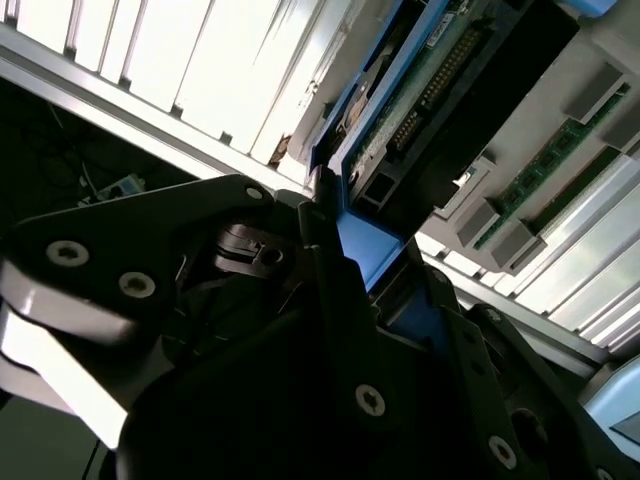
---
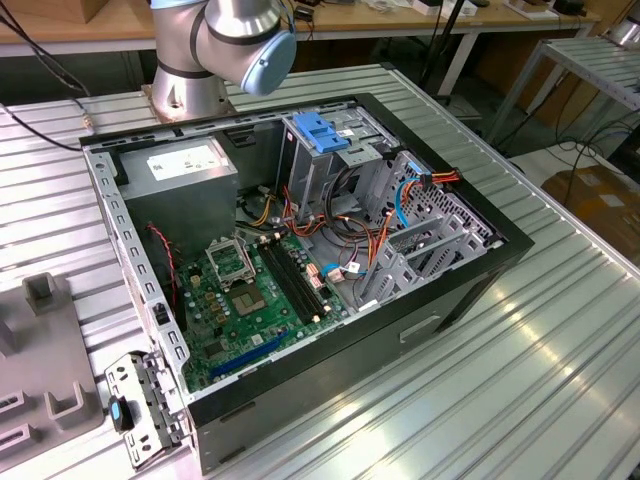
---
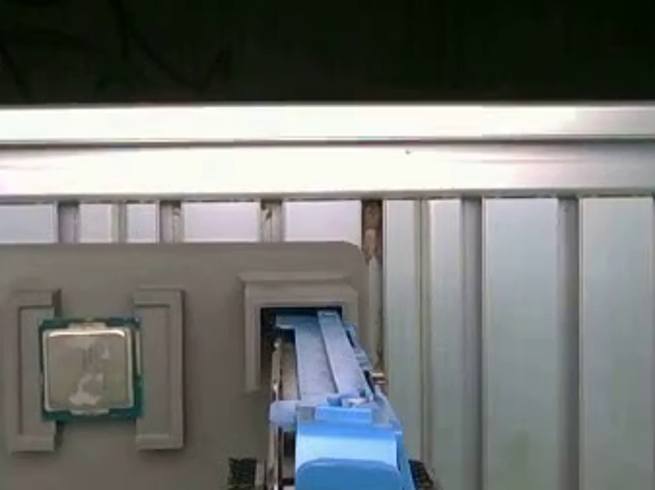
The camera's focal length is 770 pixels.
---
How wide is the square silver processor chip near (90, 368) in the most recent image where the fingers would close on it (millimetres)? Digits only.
35
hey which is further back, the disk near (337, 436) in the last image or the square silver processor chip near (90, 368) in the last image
square silver processor chip
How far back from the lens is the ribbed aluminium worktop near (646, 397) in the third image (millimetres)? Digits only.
312
